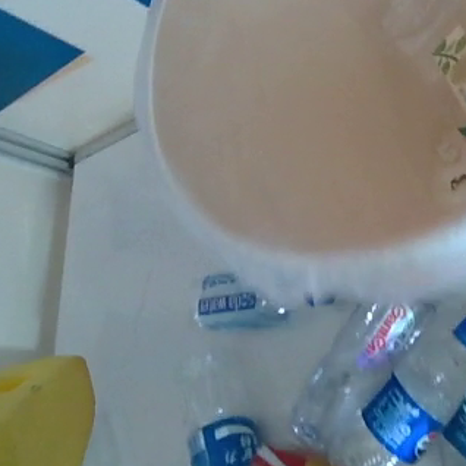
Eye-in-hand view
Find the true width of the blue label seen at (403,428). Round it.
About 5 centimetres
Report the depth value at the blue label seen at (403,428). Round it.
About 42 centimetres
